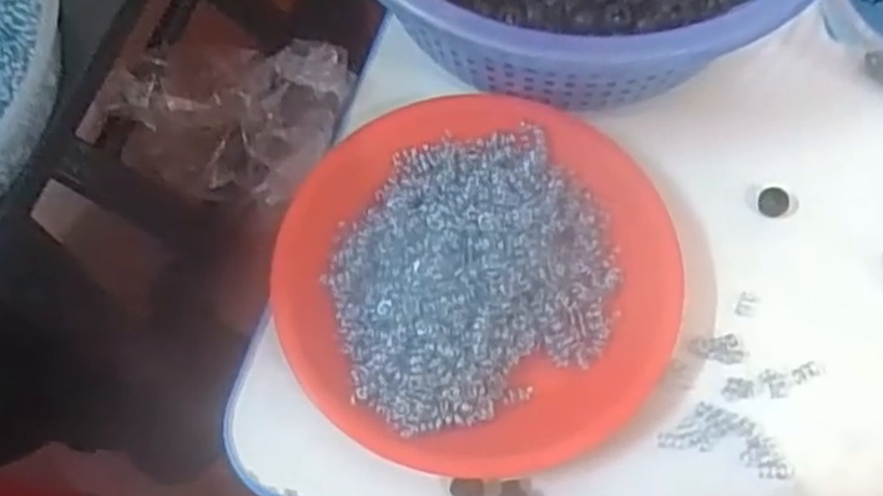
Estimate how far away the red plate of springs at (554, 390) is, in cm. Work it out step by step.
Endpoints: (269, 289), (685, 289)
True size ≈ 20.7 cm
Size in pixels = 685 − 269 = 416 px
Focal length ≈ 820 px
Distance = focal length × true size ÷ size in pixels = 820 × 20.7 ÷ 416 = 40.8 cm
